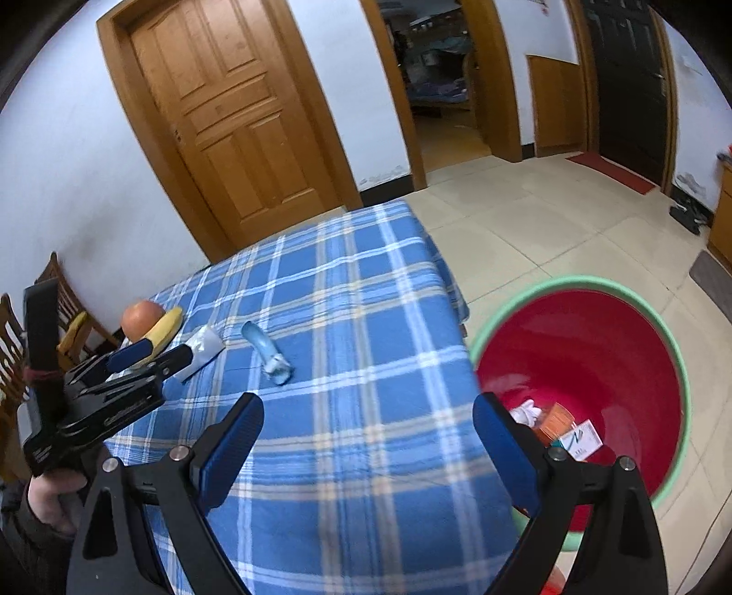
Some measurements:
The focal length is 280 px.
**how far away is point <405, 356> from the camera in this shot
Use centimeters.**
about 21.0 cm

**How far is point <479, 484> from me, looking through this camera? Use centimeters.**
about 13.5 cm

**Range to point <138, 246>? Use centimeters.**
about 122.7 cm

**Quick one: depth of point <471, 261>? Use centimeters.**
about 108.8 cm

